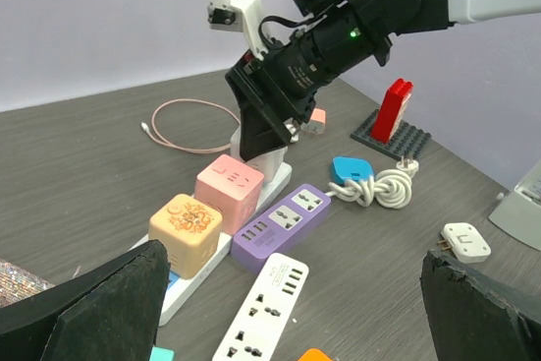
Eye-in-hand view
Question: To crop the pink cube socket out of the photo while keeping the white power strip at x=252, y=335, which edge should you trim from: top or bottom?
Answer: Top.

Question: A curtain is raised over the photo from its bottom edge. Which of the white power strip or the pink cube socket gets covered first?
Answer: The white power strip.

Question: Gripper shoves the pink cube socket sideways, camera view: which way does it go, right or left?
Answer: Left.

